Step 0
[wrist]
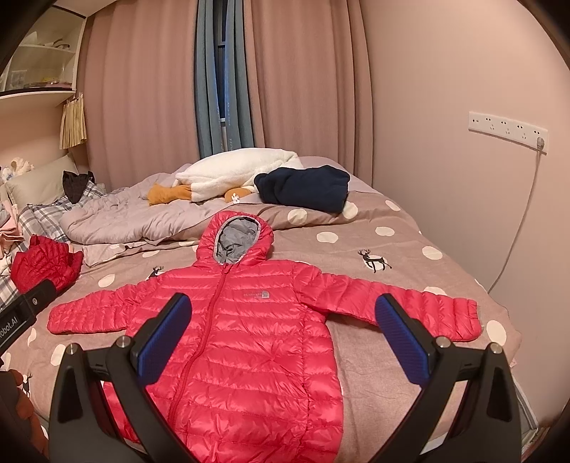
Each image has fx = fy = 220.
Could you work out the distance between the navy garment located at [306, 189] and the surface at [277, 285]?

37.9 cm

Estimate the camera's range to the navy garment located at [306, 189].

70.2 cm

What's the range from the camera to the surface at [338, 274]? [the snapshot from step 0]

48.5 cm

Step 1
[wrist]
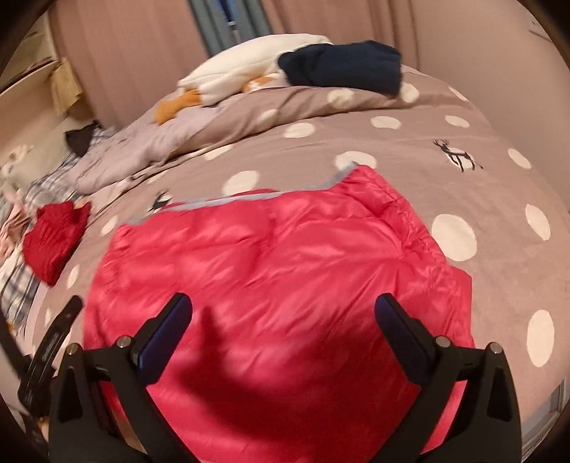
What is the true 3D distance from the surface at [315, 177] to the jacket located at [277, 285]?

22.3 cm

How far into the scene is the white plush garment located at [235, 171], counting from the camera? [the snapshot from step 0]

80.4 cm

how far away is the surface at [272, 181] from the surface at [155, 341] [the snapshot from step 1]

29.9 cm

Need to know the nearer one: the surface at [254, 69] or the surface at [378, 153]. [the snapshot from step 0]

the surface at [254, 69]

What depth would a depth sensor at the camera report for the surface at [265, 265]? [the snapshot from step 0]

48.8 cm

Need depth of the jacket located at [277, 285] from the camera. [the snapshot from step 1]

13.2 cm

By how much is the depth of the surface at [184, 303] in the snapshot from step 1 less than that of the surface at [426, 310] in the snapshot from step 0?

21.5 cm

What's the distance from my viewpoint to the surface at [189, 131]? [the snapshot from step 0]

121.0 cm

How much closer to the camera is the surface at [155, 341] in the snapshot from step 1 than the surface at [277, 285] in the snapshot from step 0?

35.8 cm

